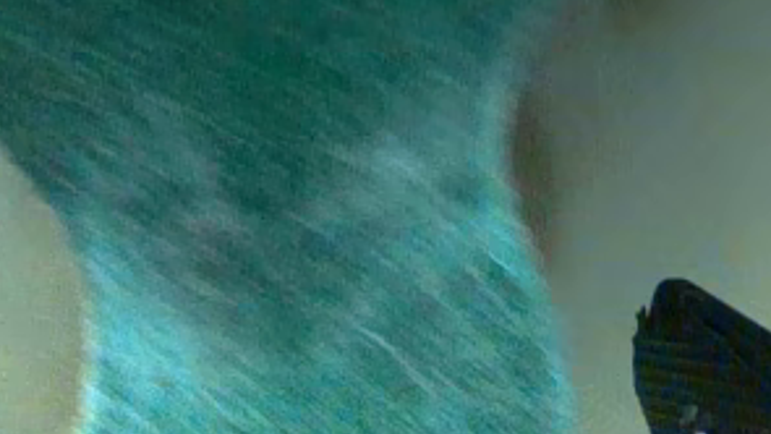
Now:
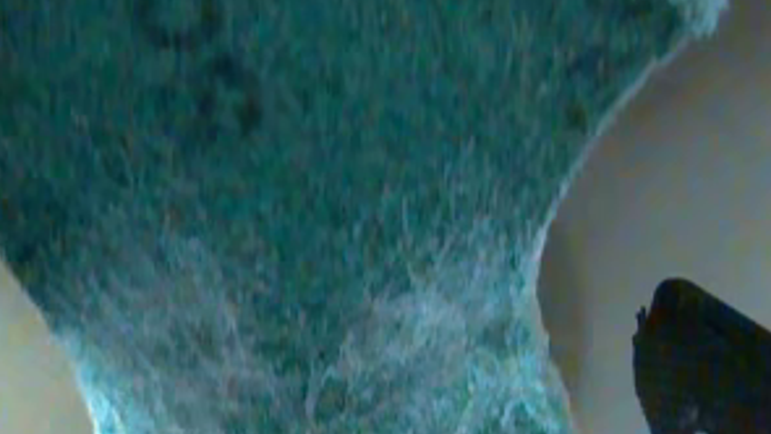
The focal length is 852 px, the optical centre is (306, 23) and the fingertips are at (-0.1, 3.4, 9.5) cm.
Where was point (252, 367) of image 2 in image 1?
[225, 216]
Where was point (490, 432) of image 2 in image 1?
[463, 283]
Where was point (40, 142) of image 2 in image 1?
[11, 6]
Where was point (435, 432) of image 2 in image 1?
[408, 281]
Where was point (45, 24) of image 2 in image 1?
out of view
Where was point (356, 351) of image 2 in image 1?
[325, 201]
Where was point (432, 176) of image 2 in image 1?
[390, 26]
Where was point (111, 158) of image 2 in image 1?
[81, 18]
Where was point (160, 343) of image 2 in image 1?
[137, 198]
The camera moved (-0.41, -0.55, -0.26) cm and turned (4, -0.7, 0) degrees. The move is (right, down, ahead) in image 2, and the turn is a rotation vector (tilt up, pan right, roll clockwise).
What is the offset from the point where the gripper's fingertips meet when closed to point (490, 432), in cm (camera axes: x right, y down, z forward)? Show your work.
Same point in image 1: (463, 283)
Lens distortion: too large to triangulate
Estimated depth: about 9.5 cm
Right of the camera = (x - centre x) * depth / focal length = (490 - 306) * 9.5 / 852 = 2.1 cm
Down from the camera = (y - centre y) * depth / focal length = (432 - 23) * 9.5 / 852 = 4.6 cm
Offset = (right, down, depth) - fingertips = (2.1, 4.6, 9.5) - (-0.1, 3.4, 9.5) = (2.2, 1.2, 0.0) cm
Between the fingers? maybe
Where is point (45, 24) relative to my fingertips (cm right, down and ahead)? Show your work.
Same point in image 1: out of view, so can't triangulate
Estimated depth: about 8.1 cm
Right of the camera = (x - centre x) * depth / focal length = (45 - 306) * 8.1 / 852 = -2.5 cm
Down from the camera = (y - centre y) * depth / focal length = (24 - 23) * 8.1 / 852 = 0.0 cm
Offset = (right, down, depth) - fingertips = (-2.5, 0.0, 8.1) - (-0.1, 3.4, 9.5) = (-2.4, -3.4, -1.4) cm
Between the fingers? no
